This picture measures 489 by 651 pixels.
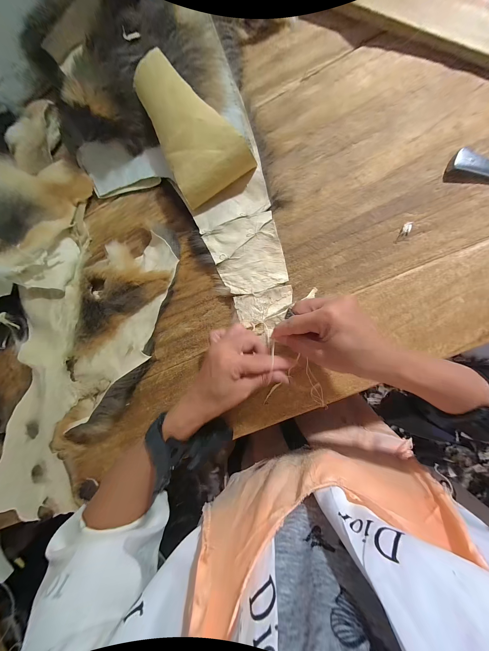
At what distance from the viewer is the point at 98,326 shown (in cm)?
30.9

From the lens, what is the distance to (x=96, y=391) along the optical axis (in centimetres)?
31.8

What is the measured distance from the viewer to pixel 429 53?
25.8 cm

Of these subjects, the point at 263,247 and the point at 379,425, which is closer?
the point at 263,247

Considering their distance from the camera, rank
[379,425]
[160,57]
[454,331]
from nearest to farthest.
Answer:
[454,331]
[160,57]
[379,425]

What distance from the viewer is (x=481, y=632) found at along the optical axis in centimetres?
9.6

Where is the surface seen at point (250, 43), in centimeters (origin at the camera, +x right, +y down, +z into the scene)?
(0.8, -41.5, 30.3)

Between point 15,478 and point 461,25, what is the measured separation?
86.8 cm

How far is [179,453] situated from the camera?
223 millimetres

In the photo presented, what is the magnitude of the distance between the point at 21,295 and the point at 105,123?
299 millimetres

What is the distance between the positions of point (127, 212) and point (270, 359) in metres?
0.338

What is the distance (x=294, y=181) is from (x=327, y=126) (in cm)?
8.4

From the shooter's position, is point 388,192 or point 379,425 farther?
point 379,425

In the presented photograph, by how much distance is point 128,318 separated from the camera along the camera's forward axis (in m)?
0.312

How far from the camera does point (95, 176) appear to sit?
1.131 ft

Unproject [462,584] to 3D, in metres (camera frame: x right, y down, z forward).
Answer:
(0.118, 0.140, 0.111)

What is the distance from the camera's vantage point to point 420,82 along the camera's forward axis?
26.1 cm

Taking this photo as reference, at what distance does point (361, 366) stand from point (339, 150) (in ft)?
0.964

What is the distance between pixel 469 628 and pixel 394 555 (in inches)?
1.36

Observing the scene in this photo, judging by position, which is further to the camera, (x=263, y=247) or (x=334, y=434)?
(x=334, y=434)

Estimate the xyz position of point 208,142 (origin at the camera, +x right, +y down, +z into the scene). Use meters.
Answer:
(-0.046, -0.231, 0.259)

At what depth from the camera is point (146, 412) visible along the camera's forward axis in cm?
31.8

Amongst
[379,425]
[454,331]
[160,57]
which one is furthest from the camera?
[379,425]
